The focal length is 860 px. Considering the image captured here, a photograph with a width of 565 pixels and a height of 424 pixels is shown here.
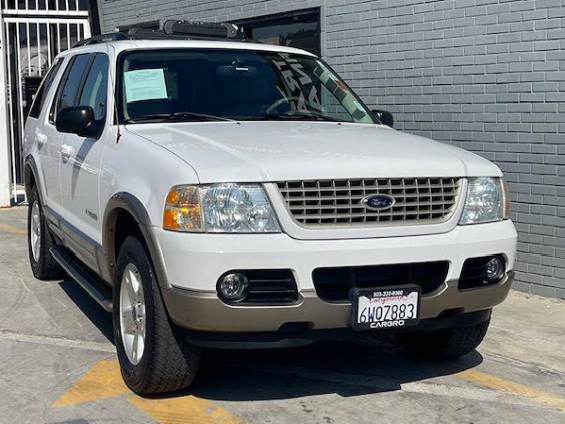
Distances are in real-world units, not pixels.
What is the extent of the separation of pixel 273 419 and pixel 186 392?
59 cm

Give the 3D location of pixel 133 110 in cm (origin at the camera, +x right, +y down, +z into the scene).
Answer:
(-89, -60, 512)

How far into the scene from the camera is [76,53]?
6475mm

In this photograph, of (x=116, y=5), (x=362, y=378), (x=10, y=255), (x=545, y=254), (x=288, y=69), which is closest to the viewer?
(x=362, y=378)

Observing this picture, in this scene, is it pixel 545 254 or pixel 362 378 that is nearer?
pixel 362 378

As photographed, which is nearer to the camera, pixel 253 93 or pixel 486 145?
pixel 253 93

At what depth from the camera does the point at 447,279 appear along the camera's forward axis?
432 centimetres

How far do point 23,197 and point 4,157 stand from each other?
1105 millimetres

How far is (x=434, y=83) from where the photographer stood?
26.0ft

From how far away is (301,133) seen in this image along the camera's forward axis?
4.85 meters

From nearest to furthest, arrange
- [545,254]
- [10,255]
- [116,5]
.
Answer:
[545,254], [10,255], [116,5]

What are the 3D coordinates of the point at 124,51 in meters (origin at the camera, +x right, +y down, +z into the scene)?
(-1.00, -1.02, 5.46)

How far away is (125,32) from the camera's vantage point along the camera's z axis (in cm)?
606

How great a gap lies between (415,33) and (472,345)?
384 cm

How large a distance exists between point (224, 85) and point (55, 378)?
80.9 inches

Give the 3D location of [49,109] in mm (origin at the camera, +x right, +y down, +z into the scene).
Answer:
(-1842, -813, 6810)

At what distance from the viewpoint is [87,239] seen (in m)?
5.38

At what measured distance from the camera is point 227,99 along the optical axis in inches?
212

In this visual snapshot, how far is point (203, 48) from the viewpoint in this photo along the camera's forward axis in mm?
5668

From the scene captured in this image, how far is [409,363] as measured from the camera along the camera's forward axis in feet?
17.4

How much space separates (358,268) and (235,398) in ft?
3.43

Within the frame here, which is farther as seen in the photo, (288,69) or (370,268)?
(288,69)

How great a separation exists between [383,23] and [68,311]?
419 centimetres
